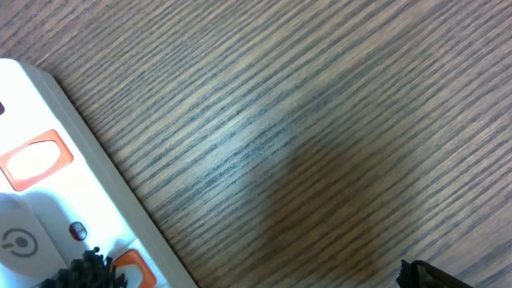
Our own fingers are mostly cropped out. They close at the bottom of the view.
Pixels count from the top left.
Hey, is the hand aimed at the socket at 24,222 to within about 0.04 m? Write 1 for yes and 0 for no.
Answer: 0
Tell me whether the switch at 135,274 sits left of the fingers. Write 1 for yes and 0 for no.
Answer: 1
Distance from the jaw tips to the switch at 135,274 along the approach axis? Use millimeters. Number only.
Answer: 6
